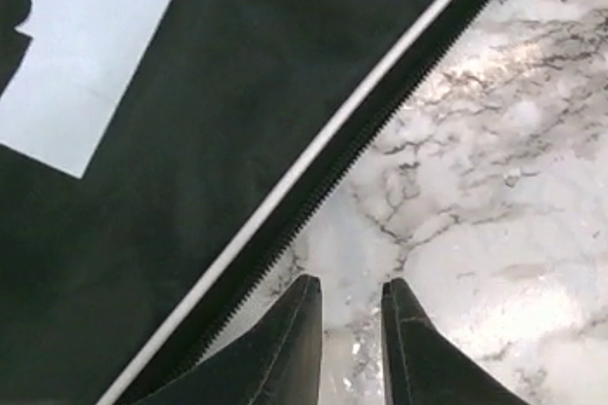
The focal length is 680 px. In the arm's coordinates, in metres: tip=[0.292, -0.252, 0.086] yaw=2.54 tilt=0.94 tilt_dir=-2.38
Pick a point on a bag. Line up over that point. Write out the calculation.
Bag: pixel (127, 12)
Spot straight below the gripper: (303, 275)
Gap right in the image ≈ -0.051 m
Gap up in the image ≈ 0.071 m
Image right, in the arm's axes = (cos(yaw), sin(yaw)) = (cos(2.54), sin(2.54)) = (-0.824, 0.566)
Image up, in the arm's axes = (-sin(yaw), cos(yaw)) = (-0.566, -0.824)
Move = gap right * image right + gap up * image up = -0.051 * (-0.824, 0.566) + 0.071 * (-0.566, -0.824) = (0.002, -0.087) m
Target = tip + move = (0.292, -0.252) + (0.002, -0.087) = (0.294, -0.339) m
Length of the move = sqrt(0.002^2 + (-0.087)^2) = 0.087 m
Lined up before the move (within 0.02 m)? 0.087 >= 0.02, so no
